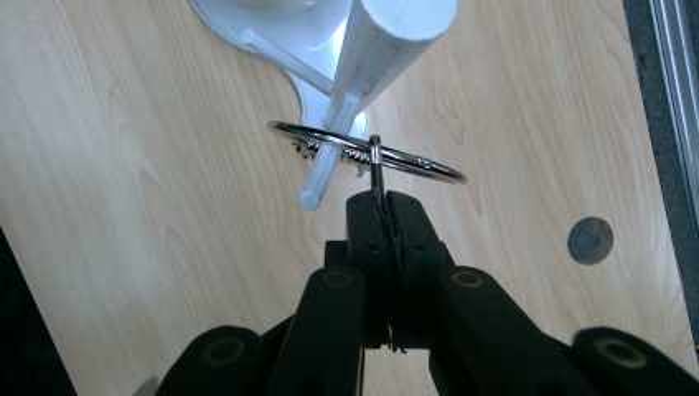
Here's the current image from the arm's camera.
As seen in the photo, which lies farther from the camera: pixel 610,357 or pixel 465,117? pixel 465,117
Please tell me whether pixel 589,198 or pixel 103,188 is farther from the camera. pixel 589,198
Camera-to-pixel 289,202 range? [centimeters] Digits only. 32.4
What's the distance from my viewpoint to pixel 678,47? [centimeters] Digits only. 100.4
